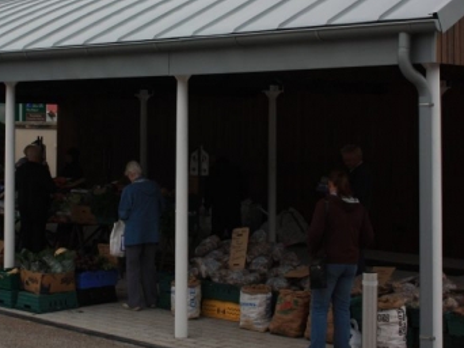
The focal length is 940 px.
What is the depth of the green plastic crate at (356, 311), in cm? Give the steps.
Edge pixels: (360, 293), (359, 329)
Physical span ≈ 34.1 cm
Span in the image = √((360 − 359)² + (329 − 293)²) = 36 px
Distance from the camera = focal length × physical span / span in the image = 940 × 34.1 / 36 = 890.4 cm
